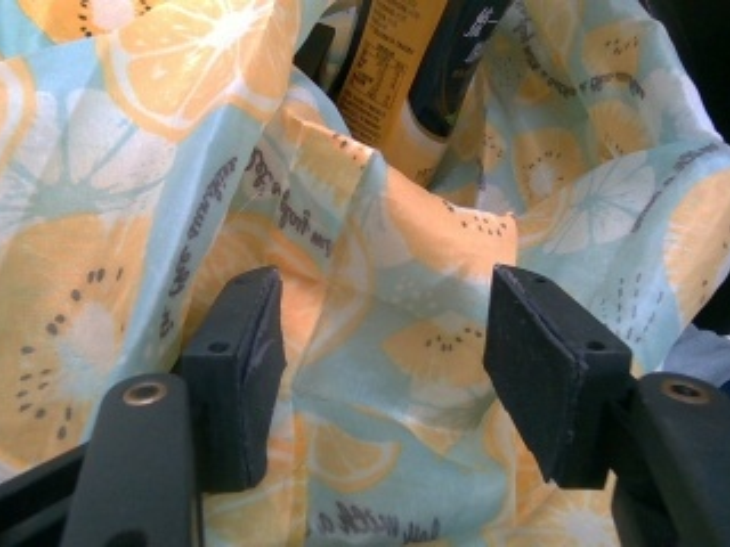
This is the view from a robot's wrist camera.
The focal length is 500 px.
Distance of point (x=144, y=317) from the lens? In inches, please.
2.9

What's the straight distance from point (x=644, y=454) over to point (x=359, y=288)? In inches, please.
3.3

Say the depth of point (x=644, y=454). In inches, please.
2.5

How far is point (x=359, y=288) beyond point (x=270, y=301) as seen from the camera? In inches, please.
1.8

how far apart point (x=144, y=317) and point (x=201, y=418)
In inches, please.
0.7

